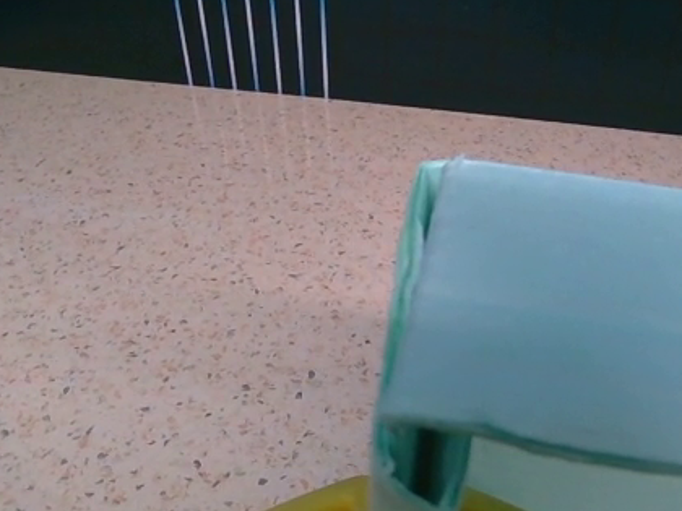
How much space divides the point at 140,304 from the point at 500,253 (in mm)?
264

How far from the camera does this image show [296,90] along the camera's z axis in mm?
488

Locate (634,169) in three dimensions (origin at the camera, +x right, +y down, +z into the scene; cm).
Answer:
(18.5, -5.5, 38.7)

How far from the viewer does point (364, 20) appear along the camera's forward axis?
1.456ft

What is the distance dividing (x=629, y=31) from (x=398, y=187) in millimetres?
184

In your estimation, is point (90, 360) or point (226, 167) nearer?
point (90, 360)

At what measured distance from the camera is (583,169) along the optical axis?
38.9 centimetres

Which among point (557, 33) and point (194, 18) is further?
point (194, 18)

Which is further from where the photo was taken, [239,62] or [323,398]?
[239,62]

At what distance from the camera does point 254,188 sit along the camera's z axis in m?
0.38

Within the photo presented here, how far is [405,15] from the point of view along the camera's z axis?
43.3cm

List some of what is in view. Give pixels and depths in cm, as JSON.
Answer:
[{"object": "raised panel", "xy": [653, 323], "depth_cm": 5.7}]

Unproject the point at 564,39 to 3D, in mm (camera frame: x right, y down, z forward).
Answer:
(148, -143, 412)

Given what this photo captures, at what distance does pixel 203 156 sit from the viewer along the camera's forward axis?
0.42 meters

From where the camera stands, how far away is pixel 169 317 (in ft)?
0.97

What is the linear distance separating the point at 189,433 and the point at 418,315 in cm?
20.1

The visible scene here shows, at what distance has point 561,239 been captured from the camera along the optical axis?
6.5 cm

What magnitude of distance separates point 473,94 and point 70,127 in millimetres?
283
